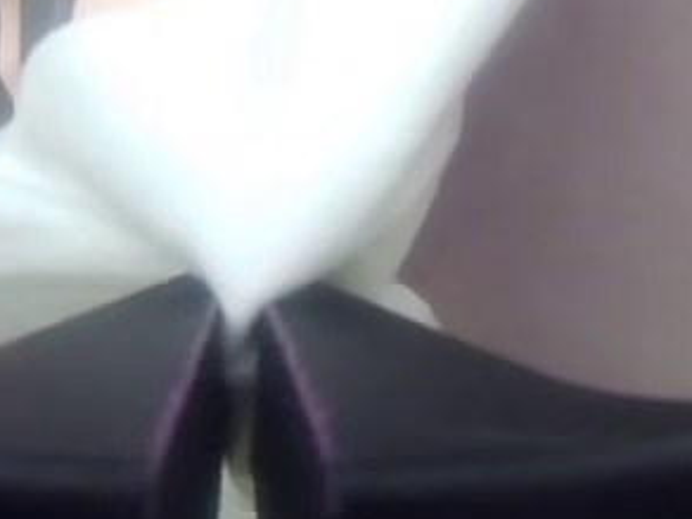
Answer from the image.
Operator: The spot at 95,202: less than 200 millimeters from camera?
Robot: yes
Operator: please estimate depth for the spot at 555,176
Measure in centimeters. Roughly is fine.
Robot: 20
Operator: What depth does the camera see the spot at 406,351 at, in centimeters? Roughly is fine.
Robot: 7
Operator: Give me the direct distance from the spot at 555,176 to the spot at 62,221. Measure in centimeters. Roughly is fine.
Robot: 12
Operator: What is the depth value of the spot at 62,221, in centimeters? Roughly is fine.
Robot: 13
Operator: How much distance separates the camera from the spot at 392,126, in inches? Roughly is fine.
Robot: 4
